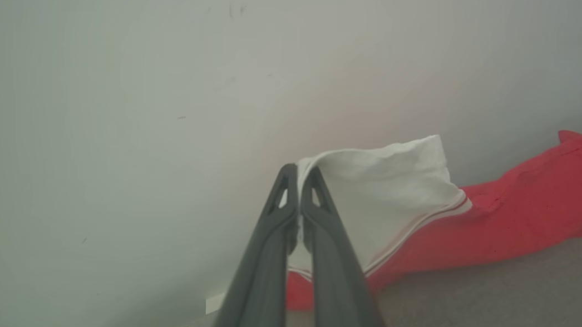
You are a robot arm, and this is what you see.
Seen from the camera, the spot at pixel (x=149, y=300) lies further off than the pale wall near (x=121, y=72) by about 11 centimeters.
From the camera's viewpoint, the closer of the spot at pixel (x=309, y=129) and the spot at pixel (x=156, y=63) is the spot at pixel (x=156, y=63).
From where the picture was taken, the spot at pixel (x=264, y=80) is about 35 centimeters away.
